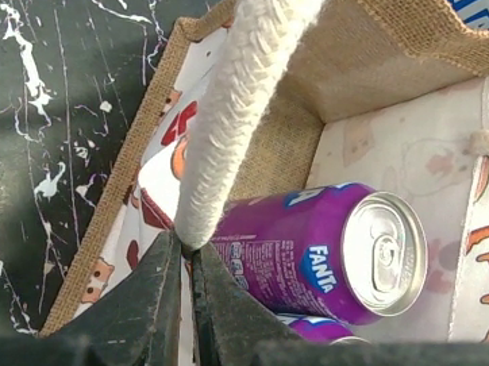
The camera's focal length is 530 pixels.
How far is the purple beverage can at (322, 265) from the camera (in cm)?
23.6
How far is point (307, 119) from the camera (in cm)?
36.3
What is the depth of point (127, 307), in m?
0.095
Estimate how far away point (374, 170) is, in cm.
30.7
